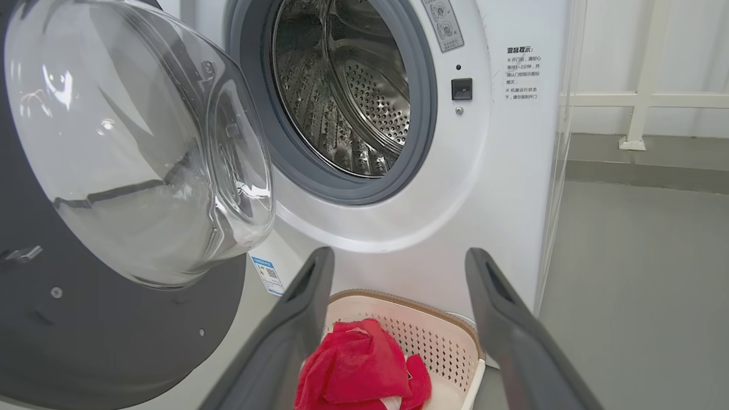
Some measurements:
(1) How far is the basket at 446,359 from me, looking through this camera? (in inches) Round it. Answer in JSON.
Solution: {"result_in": 21}
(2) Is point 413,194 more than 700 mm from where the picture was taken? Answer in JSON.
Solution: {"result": false}
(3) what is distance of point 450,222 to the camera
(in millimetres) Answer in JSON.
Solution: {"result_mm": 432}
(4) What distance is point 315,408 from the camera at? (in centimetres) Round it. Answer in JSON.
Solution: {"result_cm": 44}
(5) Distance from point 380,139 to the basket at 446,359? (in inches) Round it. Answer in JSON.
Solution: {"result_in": 21}
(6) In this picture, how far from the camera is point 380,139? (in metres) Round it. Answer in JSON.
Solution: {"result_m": 0.85}
